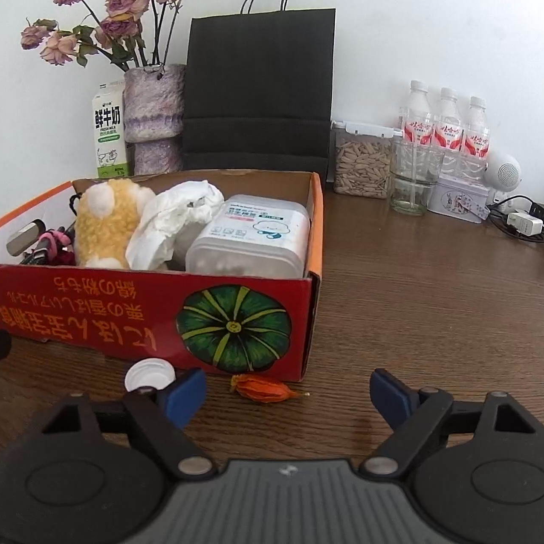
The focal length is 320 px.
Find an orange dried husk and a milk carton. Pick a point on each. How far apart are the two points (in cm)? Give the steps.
Orange dried husk: at (254, 387), depth ≈ 16.3 cm
Milk carton: at (108, 104), depth ≈ 47.2 cm
Offset in the image plane ≈ 55.9 cm
Depth offset = 47.2 - 16.3 = 30.9 cm
Straight-line distance = √(offset in the image plane² + depth offset²) = √(55.9² + 30.9²) = 63.9 cm
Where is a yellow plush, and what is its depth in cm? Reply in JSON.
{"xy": [110, 208], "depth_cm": 16.7}
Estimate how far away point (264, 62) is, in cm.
40.9
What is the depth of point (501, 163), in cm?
46.9
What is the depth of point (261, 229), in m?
0.178
